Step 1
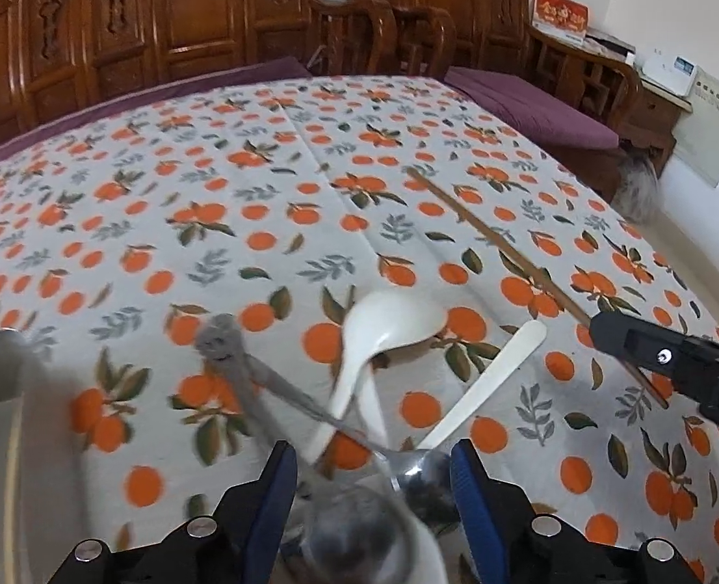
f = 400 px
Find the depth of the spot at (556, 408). 197 mm
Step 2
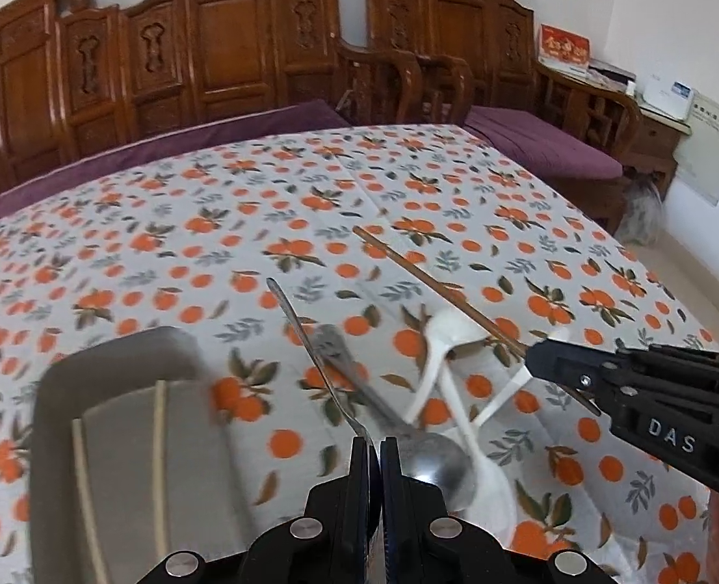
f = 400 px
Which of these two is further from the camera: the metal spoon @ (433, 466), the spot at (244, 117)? The spot at (244, 117)
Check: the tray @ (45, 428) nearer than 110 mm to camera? No
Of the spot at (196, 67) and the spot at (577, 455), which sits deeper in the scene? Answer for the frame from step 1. The spot at (196, 67)
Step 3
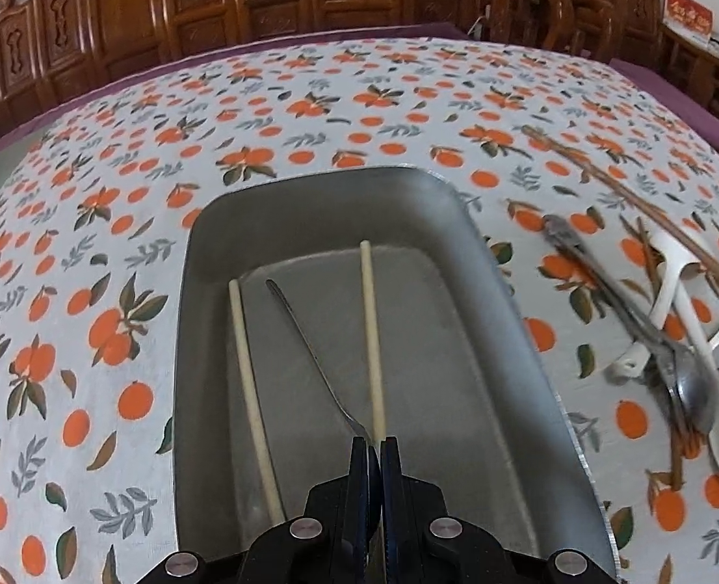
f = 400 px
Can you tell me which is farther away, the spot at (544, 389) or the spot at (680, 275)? The spot at (680, 275)
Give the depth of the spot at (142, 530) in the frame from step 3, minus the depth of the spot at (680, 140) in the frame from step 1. -1051 mm
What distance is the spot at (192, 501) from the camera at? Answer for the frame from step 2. 199 mm
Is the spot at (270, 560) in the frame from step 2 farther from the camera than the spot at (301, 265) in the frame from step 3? No
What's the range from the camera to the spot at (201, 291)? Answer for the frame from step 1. 238 mm
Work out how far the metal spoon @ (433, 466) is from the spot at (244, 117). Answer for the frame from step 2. 1171 mm
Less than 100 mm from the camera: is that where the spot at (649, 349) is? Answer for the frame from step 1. No
